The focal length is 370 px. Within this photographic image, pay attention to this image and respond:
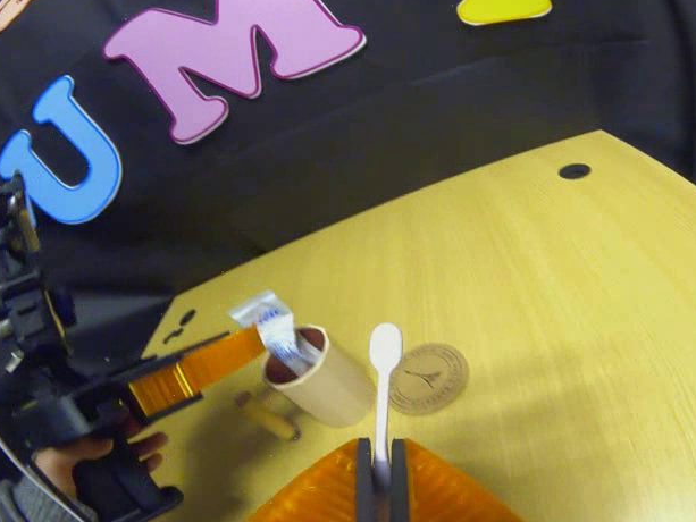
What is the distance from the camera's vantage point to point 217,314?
2.367 ft

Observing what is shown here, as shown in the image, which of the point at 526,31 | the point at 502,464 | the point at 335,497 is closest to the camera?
the point at 335,497

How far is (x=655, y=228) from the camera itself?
31.6 cm

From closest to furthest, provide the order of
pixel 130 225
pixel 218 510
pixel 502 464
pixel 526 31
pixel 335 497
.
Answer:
1. pixel 335 497
2. pixel 502 464
3. pixel 218 510
4. pixel 526 31
5. pixel 130 225

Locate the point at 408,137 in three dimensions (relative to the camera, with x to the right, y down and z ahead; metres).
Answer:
(0.103, -0.249, 0.606)

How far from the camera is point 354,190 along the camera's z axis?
0.686 meters

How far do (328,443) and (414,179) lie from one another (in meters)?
0.537

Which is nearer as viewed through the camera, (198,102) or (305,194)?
(198,102)

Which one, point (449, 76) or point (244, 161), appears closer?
point (449, 76)

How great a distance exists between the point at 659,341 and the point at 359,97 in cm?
56.3

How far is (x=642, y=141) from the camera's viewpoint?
49.5cm

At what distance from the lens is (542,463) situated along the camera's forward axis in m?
0.207

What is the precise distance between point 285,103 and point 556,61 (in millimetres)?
481

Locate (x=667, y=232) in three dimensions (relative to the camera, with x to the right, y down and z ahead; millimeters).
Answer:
(368, -49, 302)

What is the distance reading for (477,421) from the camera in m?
0.271

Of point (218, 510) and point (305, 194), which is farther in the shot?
point (305, 194)

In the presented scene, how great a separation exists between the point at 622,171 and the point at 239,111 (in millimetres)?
624

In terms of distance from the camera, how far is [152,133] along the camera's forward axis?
21.67 inches

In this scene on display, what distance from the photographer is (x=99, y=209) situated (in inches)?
25.12

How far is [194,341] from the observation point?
0.688m

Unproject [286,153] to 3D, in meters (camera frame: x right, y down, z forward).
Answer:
(-0.110, -0.217, 0.618)

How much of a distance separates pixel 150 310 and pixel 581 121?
1.134m

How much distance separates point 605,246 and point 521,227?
0.423 feet
